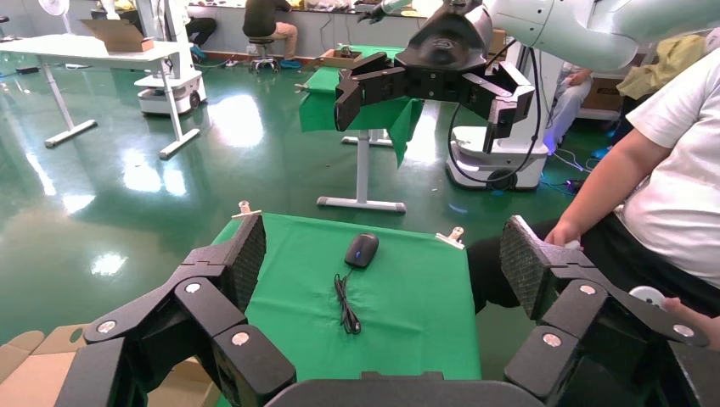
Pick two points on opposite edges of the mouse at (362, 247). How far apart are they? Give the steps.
True size ≈ 9.1 cm
Edge pixels: (354, 268), (368, 233)
Size in pixels = √((368 - 354)² + (268 - 233)²) = 38 px
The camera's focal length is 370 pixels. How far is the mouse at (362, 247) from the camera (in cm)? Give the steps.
Distance = focal length × true size / size in pixels = 370 × 9.1 / 38 = 88.6 cm
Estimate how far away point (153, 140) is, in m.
2.658
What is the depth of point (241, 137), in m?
2.780
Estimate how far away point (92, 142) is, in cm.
257.7
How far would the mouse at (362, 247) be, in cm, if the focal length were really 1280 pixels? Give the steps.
Distance = focal length × true size / size in pixels = 1280 × 9.1 / 38 = 306.5 cm
